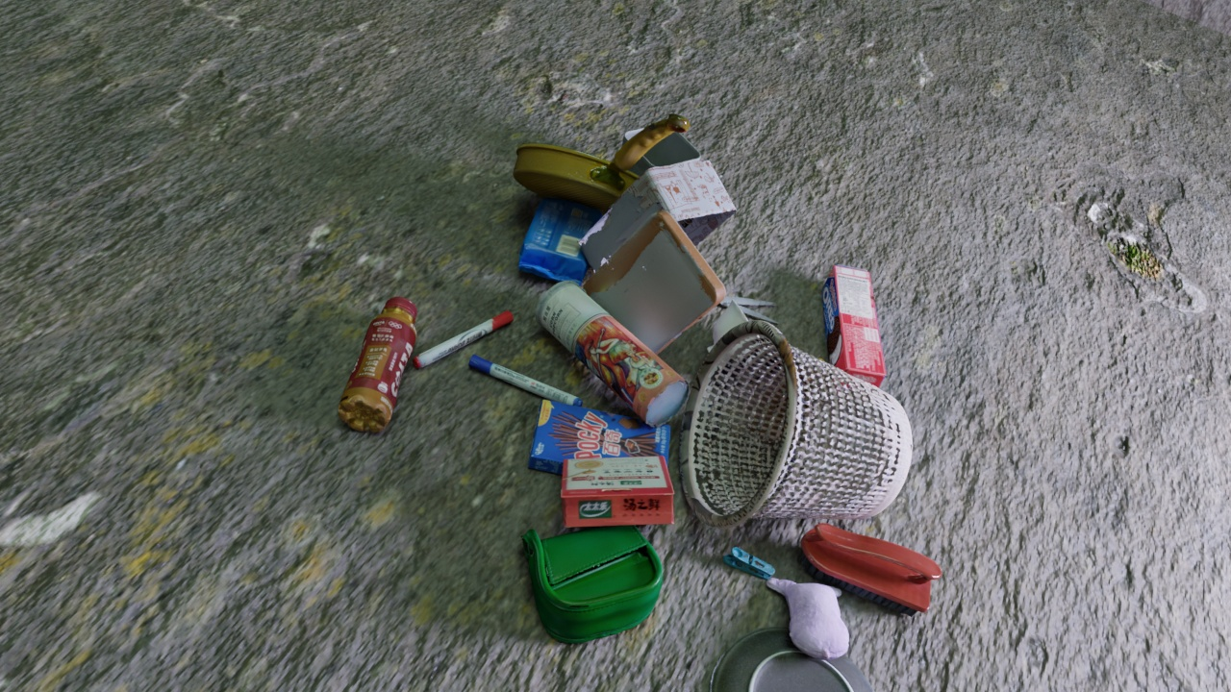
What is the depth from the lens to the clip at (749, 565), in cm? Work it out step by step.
Opposite edges: (727, 553), (771, 576)
Real size across the line of sight ≈ 5.4 cm
Size in the image = √((771 − 727)² + (576 − 553)²) = 50 px
Focal length ≈ 880 px
Distance = focal length × real size ÷ size in the image = 880 × 5.4 ÷ 50 = 95.0 cm
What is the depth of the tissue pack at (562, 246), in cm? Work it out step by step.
Opposite edges: (569, 201), (549, 280)
Real size across the line of sight ≈ 11.3 cm
Size in the image = √((569 − 549)² + (280 − 201)²) = 81 px
Distance = focal length × real size ÷ size in the image = 880 × 11.3 ÷ 81 = 122.8 cm
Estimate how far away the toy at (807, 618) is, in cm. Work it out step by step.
Opposite edges: (792, 581), (828, 659)
Real size across the line of sight ≈ 8.9 cm
Size in the image = √((828 − 792)² + (659 − 581)²) = 86 px
Distance = focal length × real size ÷ size in the image = 880 × 8.9 ÷ 86 = 91.1 cm
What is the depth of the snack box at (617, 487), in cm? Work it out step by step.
Opposite edges: (560, 495), (674, 490)
Real size across the line of sight ≈ 11.8 cm
Size in the image = √((674 − 560)² + (495 − 490)²) = 114 px
Distance = focal length × real size ÷ size in the image = 880 × 11.8 ÷ 114 = 91.1 cm
